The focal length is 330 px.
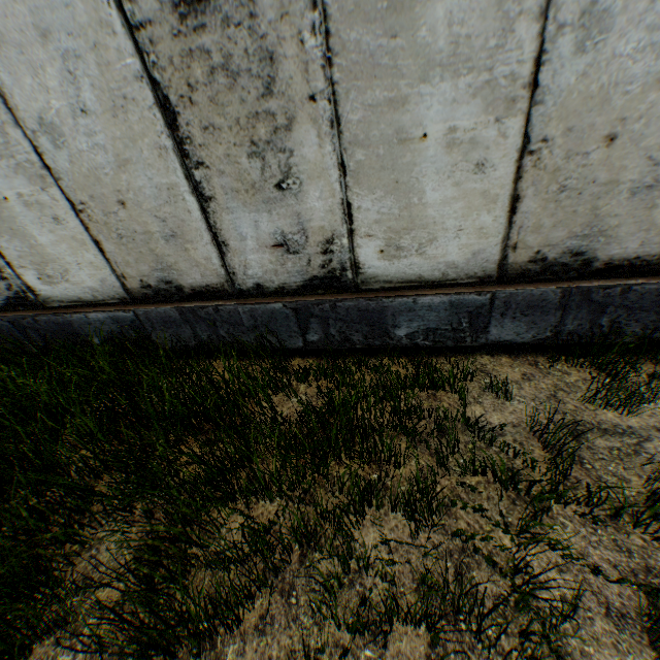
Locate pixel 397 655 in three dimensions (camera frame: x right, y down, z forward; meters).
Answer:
(0.37, 1.78, 1.80)

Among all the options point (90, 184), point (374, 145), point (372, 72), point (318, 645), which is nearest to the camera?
point (318, 645)

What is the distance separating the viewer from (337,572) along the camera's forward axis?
78.3 inches

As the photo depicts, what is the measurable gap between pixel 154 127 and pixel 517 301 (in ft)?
10.6

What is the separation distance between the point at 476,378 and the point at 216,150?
299cm

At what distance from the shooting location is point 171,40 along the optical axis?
6.92ft

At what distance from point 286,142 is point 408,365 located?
7.61 feet

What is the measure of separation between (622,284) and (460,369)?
57.0 inches

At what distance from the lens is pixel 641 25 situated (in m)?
1.77

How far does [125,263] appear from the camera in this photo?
10.8 ft

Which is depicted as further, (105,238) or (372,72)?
(105,238)

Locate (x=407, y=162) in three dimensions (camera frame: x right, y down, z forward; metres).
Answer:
(0.56, -1.20, 2.36)

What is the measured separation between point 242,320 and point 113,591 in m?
2.34

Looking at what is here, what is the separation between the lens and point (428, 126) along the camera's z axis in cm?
220

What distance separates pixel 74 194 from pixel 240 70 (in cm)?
189

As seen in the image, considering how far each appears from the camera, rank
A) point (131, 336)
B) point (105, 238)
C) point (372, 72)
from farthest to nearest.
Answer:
1. point (131, 336)
2. point (105, 238)
3. point (372, 72)

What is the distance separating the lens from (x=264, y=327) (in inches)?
139

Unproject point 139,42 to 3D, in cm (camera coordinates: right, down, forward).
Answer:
(-123, -186, 214)

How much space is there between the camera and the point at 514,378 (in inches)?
122

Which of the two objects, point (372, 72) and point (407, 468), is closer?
point (372, 72)

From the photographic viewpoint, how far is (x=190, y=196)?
2.76m

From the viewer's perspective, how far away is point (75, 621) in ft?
7.09

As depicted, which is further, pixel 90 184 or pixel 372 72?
pixel 90 184
